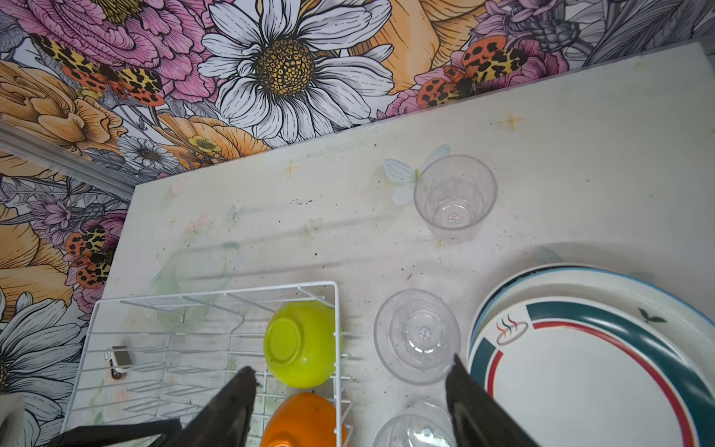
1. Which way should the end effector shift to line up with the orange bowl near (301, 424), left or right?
left
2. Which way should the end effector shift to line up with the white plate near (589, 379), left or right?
right
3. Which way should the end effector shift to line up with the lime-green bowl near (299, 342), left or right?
left
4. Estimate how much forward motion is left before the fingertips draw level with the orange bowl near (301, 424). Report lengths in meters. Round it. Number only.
0.10
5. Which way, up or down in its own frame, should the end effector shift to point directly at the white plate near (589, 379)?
down
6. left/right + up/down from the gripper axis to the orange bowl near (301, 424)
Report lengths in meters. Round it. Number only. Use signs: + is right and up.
(-0.05, -0.22)
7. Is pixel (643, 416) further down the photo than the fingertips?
yep
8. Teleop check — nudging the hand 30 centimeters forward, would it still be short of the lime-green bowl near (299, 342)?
nope
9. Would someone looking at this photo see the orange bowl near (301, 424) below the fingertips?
yep
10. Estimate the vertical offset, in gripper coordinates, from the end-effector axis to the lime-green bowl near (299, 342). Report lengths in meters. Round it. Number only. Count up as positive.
-0.15
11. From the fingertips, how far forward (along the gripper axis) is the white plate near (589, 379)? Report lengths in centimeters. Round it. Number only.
9
